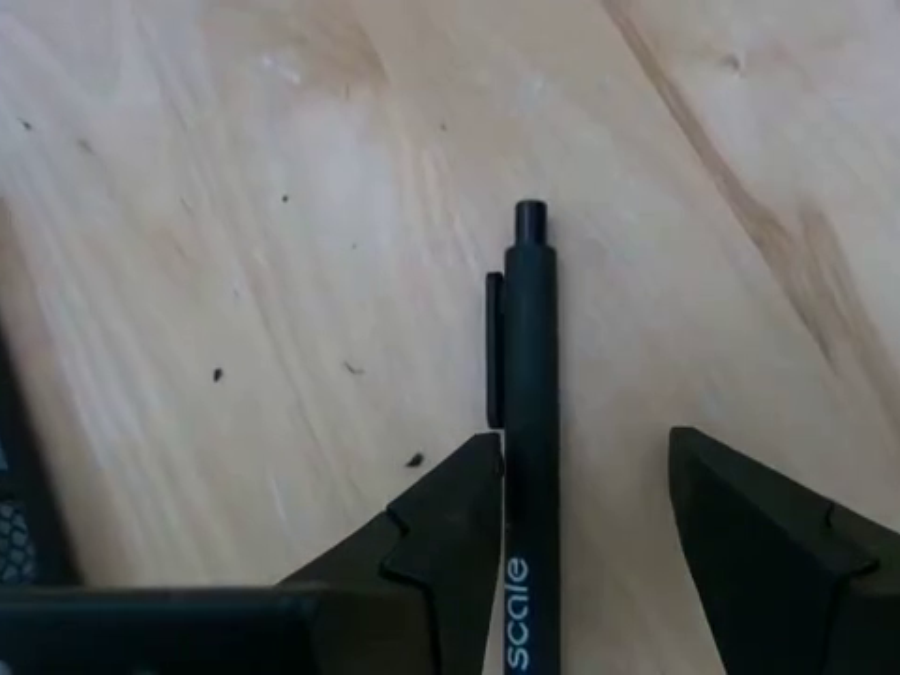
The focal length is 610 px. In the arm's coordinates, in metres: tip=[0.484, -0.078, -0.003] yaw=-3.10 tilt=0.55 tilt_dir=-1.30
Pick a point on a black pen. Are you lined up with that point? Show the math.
Black pen: pixel (531, 432)
Where the gripper would land: (579, 449)
Gap right in the picture ≈ -0.007 m
Gap up in the picture ≈ 0.002 m
Picture right, in the arm's axes = (cos(yaw), sin(yaw)) = (cos(-3.10), sin(-3.10)) = (-0.999, -0.042)
Picture up, in the arm's axes = (-sin(yaw), cos(yaw)) = (0.042, -0.999)
Move = gap right × picture right + gap up × picture up = -0.007 × (-0.999, -0.042) + 0.002 × (0.042, -0.999) = (0.007, -0.002) m
Goal = tip + move = (0.484, -0.078) + (0.007, -0.002) = (0.491, -0.080) m
Distance to move = √(0.007² + (-0.002)²) = 0.007 m
Lined up (within 0.02 m)? 0.007 < 0.02, so yes
